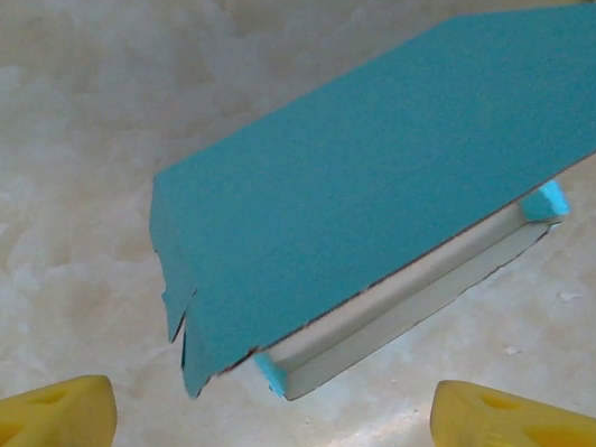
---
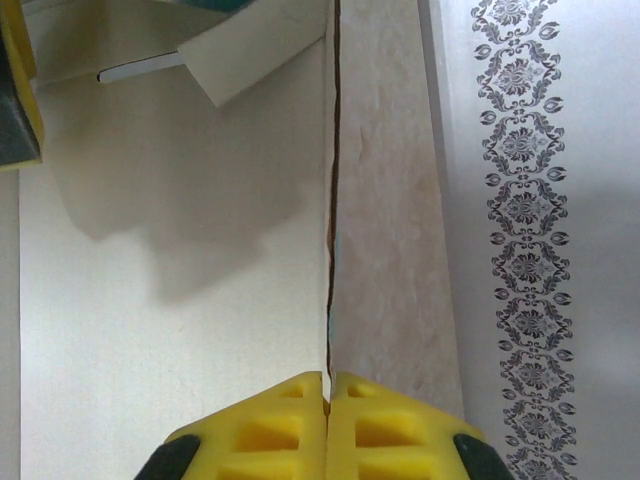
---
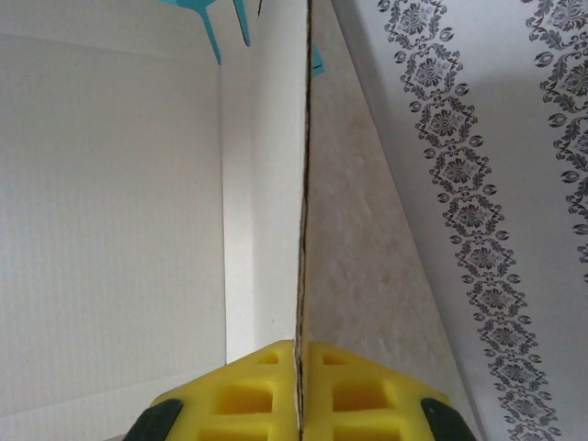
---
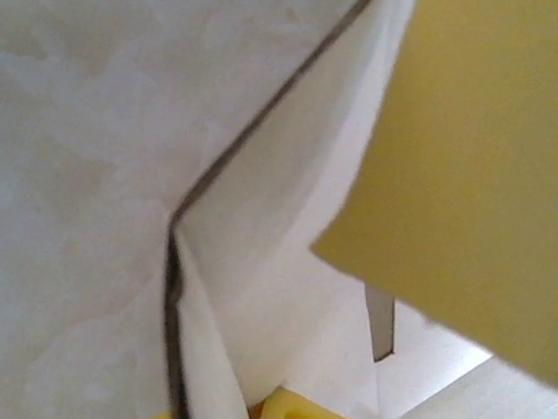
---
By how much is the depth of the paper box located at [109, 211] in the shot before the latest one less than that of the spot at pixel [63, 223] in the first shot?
4.6 centimetres.
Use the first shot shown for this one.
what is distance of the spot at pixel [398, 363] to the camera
27.2 centimetres.
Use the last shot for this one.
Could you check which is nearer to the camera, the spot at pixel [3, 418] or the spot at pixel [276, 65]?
The spot at pixel [3, 418].
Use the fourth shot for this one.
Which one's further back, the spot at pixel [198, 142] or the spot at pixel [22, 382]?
The spot at pixel [198, 142].
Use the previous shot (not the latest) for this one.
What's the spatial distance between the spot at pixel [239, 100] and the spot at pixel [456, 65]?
29.9 centimetres.
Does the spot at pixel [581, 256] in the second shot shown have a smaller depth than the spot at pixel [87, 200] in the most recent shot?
No.
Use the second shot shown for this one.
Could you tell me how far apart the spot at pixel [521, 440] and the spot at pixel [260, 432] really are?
47.0 centimetres.
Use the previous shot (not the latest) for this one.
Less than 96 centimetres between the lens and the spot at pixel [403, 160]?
Yes.
